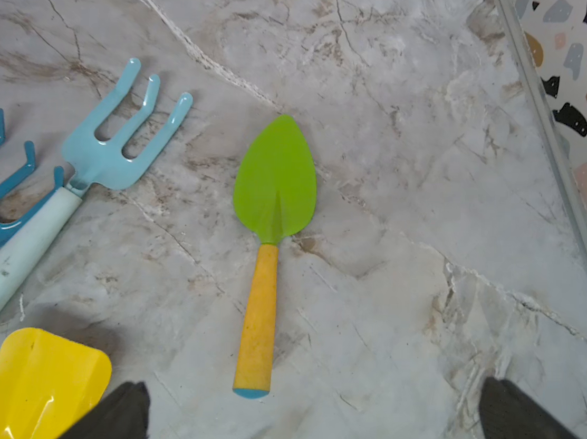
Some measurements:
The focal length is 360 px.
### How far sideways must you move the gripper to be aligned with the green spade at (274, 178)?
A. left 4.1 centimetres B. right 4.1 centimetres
A.

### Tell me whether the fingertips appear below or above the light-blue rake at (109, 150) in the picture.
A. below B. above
A.

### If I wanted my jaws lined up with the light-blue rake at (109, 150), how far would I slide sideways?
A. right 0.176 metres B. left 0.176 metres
B.

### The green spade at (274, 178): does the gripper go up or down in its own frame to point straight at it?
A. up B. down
B.

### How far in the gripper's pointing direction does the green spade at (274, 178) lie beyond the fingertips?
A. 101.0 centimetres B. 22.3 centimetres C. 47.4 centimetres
B.

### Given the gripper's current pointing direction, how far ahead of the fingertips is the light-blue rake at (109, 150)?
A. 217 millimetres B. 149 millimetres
A.

